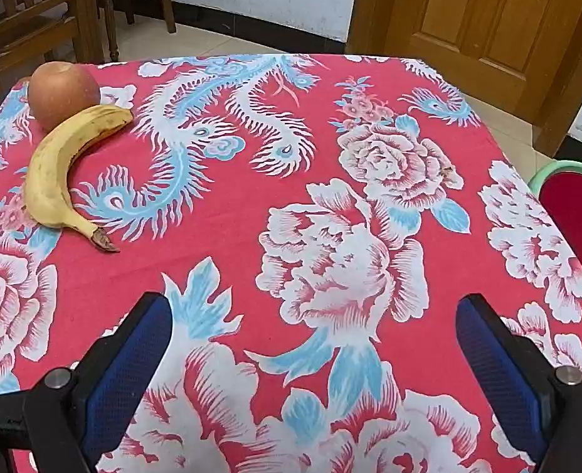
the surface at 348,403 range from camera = 0.20 m
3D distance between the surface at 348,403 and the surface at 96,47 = 1.50 m
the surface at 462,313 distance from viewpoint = 0.11 m
